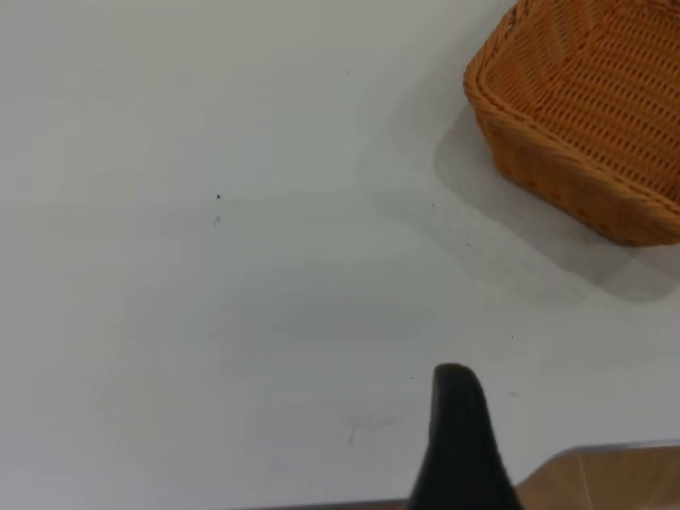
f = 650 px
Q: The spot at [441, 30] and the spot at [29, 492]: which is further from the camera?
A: The spot at [441, 30] is further away.
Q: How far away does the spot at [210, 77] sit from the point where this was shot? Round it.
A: The depth is 22 inches.
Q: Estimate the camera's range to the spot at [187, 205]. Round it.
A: 20 inches from the camera.
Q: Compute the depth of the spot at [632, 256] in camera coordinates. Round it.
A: About 19 inches.
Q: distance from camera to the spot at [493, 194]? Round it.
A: 20 inches, roughly.
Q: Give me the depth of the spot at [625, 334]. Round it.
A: The camera is 18 inches from the spot at [625, 334].
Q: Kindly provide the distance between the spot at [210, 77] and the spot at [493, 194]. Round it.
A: It's about 10 inches.
